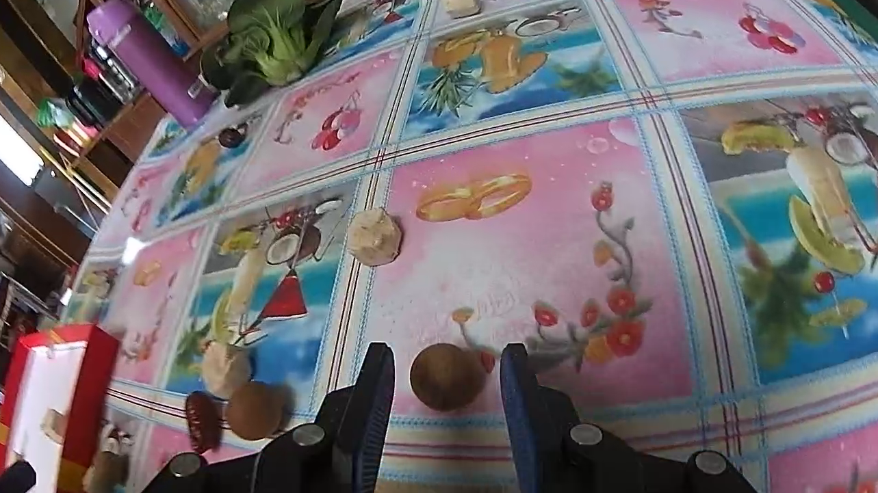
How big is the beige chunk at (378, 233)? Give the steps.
Real size ≈ 2.4 cm
Edges: (354, 257), (393, 219)
Size in the image = √((393 − 354)² + (257 − 219)²) = 54 px
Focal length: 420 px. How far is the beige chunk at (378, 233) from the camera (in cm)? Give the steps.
Distance from the camera = focal length × real size ÷ size in the image = 420 × 2.4 ÷ 54 = 18.7 cm
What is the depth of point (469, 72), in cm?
25.0
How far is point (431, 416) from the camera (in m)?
0.138
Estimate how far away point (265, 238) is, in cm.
23.8
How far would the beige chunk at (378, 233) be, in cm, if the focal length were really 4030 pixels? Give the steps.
Distance from the camera = focal length × real size ÷ size in the image = 4030 × 2.4 ÷ 54 = 179.1 cm
